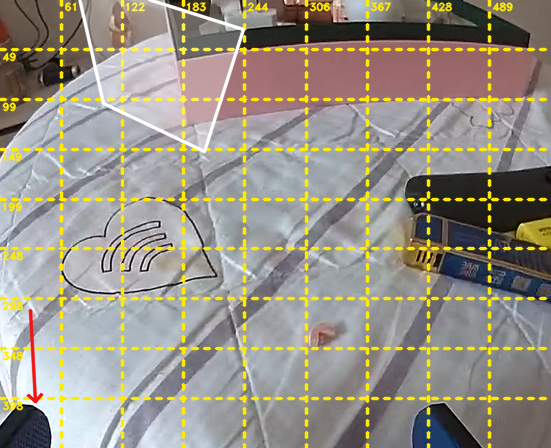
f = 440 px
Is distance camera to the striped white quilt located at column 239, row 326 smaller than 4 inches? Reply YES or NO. NO.
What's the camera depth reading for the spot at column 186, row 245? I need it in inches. 7.3 inches.
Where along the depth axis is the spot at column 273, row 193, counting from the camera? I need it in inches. 8.4 inches.
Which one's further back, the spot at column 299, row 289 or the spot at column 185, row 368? The spot at column 299, row 289.
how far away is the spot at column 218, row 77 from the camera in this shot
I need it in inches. 10.4 inches.
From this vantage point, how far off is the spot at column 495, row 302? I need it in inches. 6.3 inches.
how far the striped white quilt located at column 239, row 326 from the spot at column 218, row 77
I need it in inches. 6.8 inches.
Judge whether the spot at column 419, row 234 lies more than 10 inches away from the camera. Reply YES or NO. NO.
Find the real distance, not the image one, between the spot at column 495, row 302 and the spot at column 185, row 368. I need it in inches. 4.9 inches.
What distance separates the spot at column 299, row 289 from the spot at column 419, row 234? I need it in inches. 2.2 inches.
